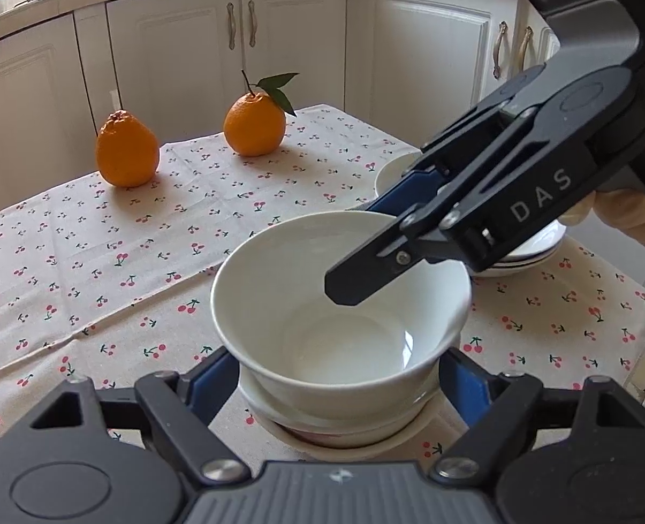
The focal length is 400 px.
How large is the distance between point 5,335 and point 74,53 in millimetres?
862

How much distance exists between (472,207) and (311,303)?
117 millimetres

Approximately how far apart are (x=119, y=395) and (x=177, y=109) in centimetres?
113.0

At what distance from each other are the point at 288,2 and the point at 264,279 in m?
1.16

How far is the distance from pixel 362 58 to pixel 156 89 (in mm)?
668

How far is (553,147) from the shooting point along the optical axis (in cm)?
9.1

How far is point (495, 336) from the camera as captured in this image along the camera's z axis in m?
0.28

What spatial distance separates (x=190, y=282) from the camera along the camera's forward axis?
1.065ft

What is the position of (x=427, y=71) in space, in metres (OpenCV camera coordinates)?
(0.290, -0.536, 1.003)

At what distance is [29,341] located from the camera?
26.7 cm

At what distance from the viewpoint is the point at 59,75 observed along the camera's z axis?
78.3cm

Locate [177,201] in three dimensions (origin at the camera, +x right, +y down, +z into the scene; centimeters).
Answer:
(-16.3, -6.7, 42.3)

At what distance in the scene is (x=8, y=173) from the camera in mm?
822

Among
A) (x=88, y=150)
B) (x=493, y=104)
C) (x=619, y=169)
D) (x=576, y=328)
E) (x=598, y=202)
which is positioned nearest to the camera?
(x=619, y=169)

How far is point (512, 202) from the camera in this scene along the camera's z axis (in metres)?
0.10

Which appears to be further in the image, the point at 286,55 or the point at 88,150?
the point at 286,55

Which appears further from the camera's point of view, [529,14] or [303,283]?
[529,14]

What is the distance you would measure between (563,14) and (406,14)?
40.46 inches

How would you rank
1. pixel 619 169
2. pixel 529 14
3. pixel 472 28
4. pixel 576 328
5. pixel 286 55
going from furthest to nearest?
pixel 286 55, pixel 472 28, pixel 529 14, pixel 576 328, pixel 619 169

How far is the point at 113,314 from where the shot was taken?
0.29 metres

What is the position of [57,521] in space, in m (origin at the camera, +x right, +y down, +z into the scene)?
(-0.038, 0.036, 0.038)

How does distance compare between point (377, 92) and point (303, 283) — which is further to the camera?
point (377, 92)

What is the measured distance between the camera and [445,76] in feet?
3.14
